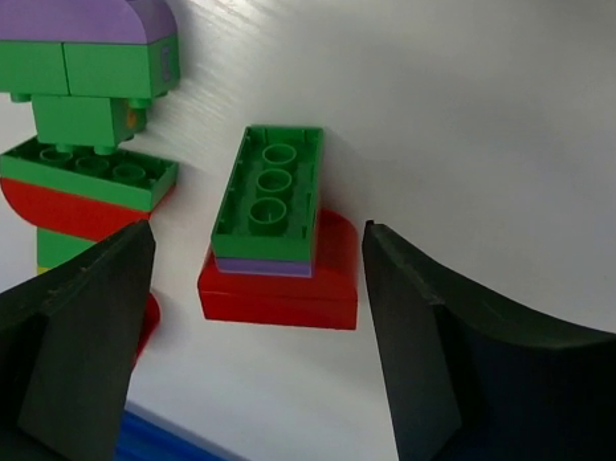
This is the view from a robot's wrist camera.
Prompt: Which should be considered closer to the gripper's fingertips, the green brick @ (270, 202) or the green lego @ (130, 179)?
Options: the green lego | the green brick
Response: the green brick

Prompt: Should the purple brick @ (111, 13) be slid right or left to be centred horizontally, assuming the camera doesn't move?
Options: left | right
Response: right

Prompt: Judging by the image, which way, down or up, should the green lego @ (130, 179) go to reach the purple brick @ (111, 13)?
Options: down | up
Response: up

